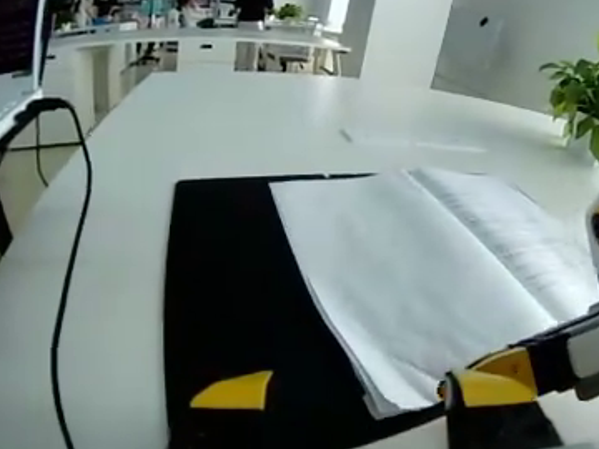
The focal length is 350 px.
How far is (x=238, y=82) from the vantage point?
0.865 metres

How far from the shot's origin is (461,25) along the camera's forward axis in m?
2.941

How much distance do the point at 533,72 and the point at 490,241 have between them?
2.993 m

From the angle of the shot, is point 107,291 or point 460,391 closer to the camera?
point 460,391

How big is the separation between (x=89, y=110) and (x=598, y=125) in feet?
9.919

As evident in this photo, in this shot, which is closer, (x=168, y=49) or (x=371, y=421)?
(x=371, y=421)

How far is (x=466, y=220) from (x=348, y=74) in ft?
9.433

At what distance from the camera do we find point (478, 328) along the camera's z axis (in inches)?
9.15

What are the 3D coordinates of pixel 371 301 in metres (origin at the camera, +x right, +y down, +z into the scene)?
(0.054, 0.059, 0.259)

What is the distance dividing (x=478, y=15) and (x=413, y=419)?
3.746 meters

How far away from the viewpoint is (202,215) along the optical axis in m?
0.343

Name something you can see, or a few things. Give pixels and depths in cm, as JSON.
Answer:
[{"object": "blank turned page", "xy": [391, 265], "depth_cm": 29.5}]

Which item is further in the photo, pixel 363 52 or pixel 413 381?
pixel 363 52

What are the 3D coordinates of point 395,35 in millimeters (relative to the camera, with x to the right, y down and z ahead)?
(751, -1596, 2561)

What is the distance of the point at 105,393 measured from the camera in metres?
0.175

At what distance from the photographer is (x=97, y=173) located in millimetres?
398

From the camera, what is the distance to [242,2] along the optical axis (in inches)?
152.16

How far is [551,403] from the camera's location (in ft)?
0.576
